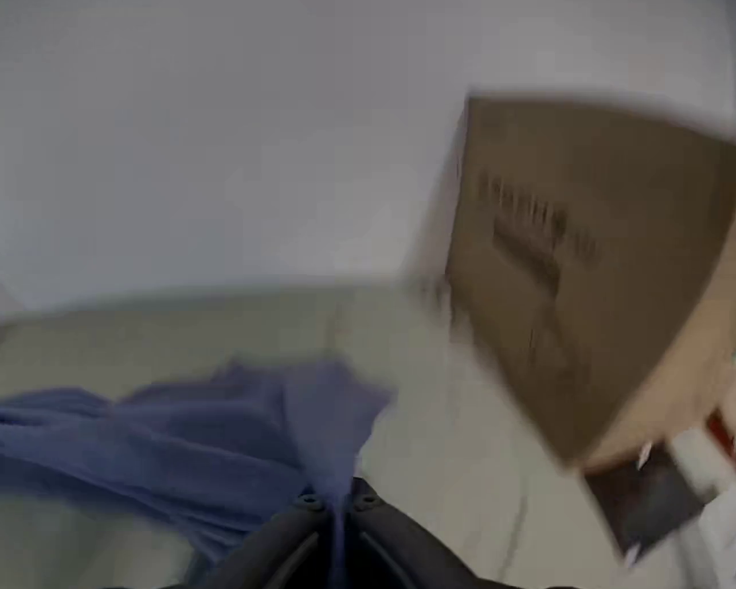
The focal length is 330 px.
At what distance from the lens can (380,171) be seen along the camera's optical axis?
70.1 centimetres

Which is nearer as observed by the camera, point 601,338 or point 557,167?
point 601,338

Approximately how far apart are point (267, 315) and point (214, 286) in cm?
21.5

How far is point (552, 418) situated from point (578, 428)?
5.6cm

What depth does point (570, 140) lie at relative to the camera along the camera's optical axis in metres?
0.378

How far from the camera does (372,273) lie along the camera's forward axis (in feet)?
2.723

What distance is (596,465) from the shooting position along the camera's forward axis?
0.356 m

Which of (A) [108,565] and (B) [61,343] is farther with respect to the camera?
(B) [61,343]

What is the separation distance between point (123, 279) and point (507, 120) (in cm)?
93.3

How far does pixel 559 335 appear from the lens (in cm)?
42.3

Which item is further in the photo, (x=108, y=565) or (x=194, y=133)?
(x=194, y=133)

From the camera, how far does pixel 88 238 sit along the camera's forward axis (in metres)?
0.605

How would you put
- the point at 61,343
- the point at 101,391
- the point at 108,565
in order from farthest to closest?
the point at 61,343 → the point at 101,391 → the point at 108,565

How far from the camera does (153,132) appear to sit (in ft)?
1.778

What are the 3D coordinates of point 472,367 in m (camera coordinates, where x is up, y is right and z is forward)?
(-0.123, 0.184, 0.544)

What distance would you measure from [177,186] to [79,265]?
365mm

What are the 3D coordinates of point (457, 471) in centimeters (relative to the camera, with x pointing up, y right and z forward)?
(-22.0, 12.0, 36.4)

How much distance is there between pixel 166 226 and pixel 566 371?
0.828 meters

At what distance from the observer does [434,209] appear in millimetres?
772

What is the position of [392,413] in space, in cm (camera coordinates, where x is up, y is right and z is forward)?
(-16.8, 3.7, 44.2)

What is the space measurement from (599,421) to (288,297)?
0.627 metres

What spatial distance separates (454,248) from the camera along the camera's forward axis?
0.793 m

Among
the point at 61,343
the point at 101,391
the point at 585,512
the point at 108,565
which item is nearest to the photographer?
the point at 108,565
